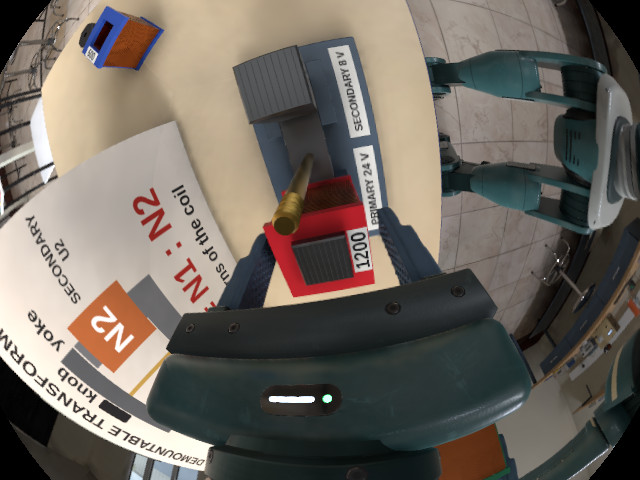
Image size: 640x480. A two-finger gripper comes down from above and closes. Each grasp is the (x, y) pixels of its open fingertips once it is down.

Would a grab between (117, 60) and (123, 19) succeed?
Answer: No

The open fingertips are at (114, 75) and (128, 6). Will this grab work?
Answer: Yes

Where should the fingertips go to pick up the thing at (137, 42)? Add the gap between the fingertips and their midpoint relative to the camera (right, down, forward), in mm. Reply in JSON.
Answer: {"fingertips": [[105, 69], [140, 7]], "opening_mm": 78, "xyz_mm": [-208, -211, 81]}

